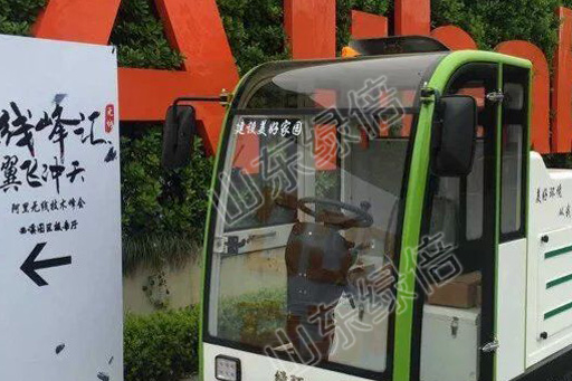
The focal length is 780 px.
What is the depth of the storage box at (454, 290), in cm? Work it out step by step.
Edges: (428, 295), (480, 295)
Actual span ≈ 27.1 cm
Span in the image = 480 - 428 = 52 px
Distance = focal length * actual span / span in the image = 780 * 27.1 / 52 = 406.5 cm
